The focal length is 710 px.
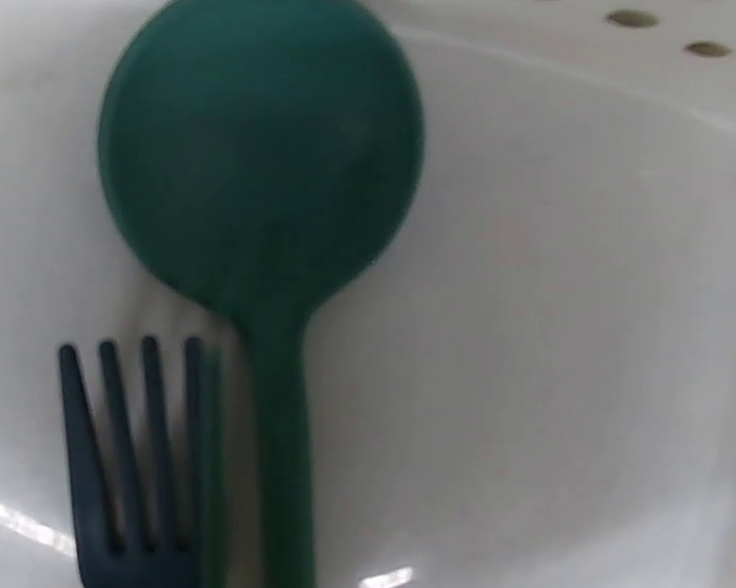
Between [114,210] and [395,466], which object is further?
[395,466]

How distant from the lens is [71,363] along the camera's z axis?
0.092 metres

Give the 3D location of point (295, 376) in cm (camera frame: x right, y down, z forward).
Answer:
(-1.0, 1.1, 9.6)

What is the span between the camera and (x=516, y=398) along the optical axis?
0.110m

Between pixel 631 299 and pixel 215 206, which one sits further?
pixel 631 299

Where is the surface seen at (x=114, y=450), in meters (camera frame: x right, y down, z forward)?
(-0.035, 0.022, 0.093)

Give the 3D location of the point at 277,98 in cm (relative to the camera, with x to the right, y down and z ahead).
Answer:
(-1.0, -2.4, 8.2)

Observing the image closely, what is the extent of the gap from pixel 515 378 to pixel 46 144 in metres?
0.078

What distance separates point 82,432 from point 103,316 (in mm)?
17

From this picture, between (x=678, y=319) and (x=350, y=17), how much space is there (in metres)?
0.076

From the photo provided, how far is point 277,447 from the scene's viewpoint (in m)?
0.096

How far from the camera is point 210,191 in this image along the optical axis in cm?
8.4

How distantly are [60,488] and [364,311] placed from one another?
2.05 inches

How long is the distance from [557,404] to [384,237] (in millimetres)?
42

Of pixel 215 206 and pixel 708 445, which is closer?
pixel 215 206

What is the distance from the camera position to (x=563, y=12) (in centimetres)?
8.9

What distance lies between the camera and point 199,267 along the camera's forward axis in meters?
0.087

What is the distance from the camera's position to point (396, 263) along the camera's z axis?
4.05 inches

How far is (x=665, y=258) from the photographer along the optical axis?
0.376ft

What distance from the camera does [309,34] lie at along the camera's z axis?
0.266 ft

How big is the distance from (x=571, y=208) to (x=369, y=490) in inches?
2.14
